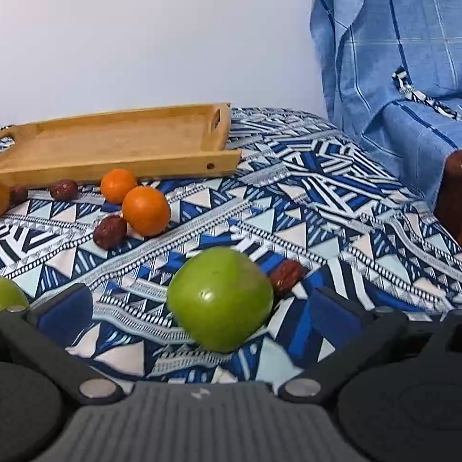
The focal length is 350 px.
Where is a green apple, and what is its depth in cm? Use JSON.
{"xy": [220, 299], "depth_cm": 16.9}
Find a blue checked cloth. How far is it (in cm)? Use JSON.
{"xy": [433, 20], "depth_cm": 51.6}
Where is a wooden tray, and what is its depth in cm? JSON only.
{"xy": [93, 147], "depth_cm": 46.0}
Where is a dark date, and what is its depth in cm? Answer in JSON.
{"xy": [287, 273], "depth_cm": 21.5}
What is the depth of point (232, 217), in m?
0.302
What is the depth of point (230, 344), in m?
0.170
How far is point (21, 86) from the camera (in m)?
0.718
